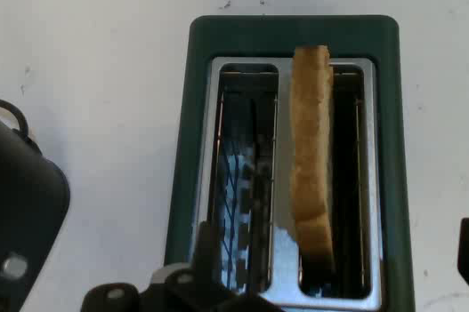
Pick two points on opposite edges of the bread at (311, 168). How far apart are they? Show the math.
True size ≈ 11.4 cm
Opposite edges: (311, 46), (311, 266)
Apparent size = 266 - 46 = 220 px
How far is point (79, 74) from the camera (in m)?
0.505
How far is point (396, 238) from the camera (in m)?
0.266
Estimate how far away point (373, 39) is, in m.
0.317
